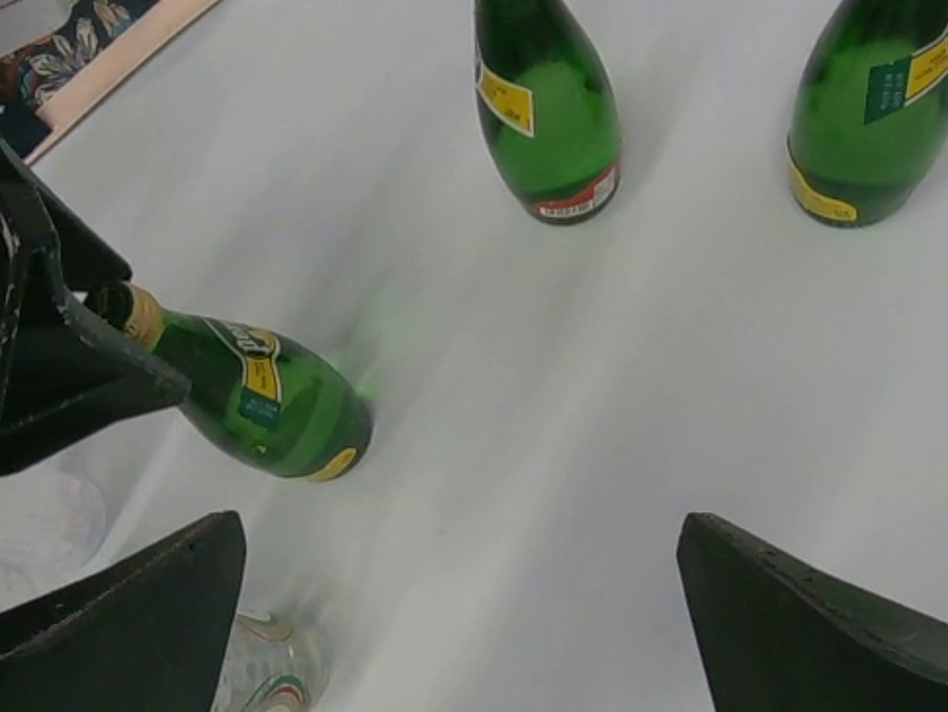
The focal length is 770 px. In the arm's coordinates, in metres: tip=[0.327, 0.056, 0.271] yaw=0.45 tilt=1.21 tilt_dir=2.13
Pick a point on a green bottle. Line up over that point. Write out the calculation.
Green bottle: pixel (884, 77)
Spot straight below the gripper: (600, 621)
Offset right in the picture: about 0.135 m
Offset up in the picture: about 0.196 m
Picture right, in the arm's axes = (cos(yaw), sin(yaw)) = (cos(0.45), sin(0.45)) = (0.900, 0.435)
Picture up, in the arm's axes = (-sin(yaw), cos(yaw)) = (-0.435, 0.900)
Move = offset right * picture right + offset up * picture up = 0.135 * (0.900, 0.435) + 0.196 * (-0.435, 0.900) = (0.036, 0.235) m
Target = tip + move = (0.327, 0.056) + (0.036, 0.235) = (0.363, 0.291) m
Distance to move = sqrt(0.036^2 + 0.235^2) = 0.238 m
Lined up before the move (within 0.02 m)? 0.238 >= 0.02, so no
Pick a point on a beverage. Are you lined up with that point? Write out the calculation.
Beverage: pixel (268, 400)
Spot straight below the gripper: (600, 621)
Offset right in the picture: about -0.135 m
Offset up in the picture: about 0.094 m
Picture right, in the arm's axes = (cos(yaw), sin(yaw)) = (cos(0.45), sin(0.45)) = (0.900, 0.435)
Picture up, in the arm's axes = (-sin(yaw), cos(yaw)) = (-0.435, 0.900)
Move = offset right * picture right + offset up * picture up = -0.135 * (0.900, 0.435) + 0.094 * (-0.435, 0.900) = (-0.162, 0.026) m
Target = tip + move = (0.327, 0.056) + (-0.162, 0.026) = (0.165, 0.082) m
Distance to move = sqrt((-0.162)^2 + 0.026^2) = 0.164 m
Lined up (within 0.02 m)? 0.164 >= 0.02, so no
